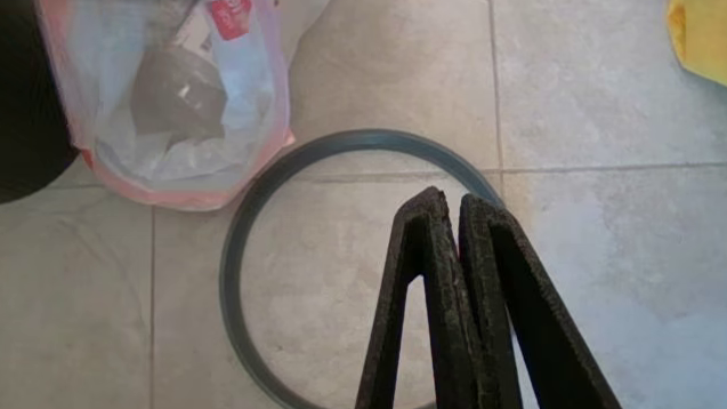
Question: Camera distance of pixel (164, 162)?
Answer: 0.555 meters.

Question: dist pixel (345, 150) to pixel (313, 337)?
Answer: Straight line: 0.167 meters.

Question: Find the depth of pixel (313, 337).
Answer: 0.627 meters, roughly.

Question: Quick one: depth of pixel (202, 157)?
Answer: Maybe 0.556 meters.

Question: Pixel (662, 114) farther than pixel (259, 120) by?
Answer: That's about 0.108 meters.

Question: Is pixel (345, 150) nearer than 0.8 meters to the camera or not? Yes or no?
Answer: Yes.

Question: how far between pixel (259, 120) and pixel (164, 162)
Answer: That's roughly 0.085 meters.

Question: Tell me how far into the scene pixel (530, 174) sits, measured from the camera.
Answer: Close to 0.636 meters.

